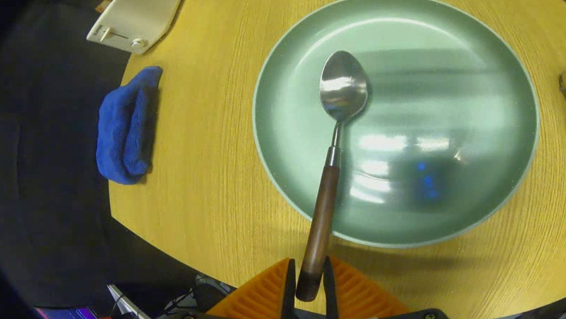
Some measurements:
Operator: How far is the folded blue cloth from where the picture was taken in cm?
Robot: 26.7 cm.
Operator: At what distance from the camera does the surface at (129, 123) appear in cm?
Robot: 26.8 cm.
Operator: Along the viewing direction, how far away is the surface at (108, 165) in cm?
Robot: 27.5 cm.
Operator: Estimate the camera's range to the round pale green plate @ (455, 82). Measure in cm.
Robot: 12.0 cm.
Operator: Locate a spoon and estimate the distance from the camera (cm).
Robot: (335, 153), 14.7 cm
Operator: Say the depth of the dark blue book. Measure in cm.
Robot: No dark blue book in this image.
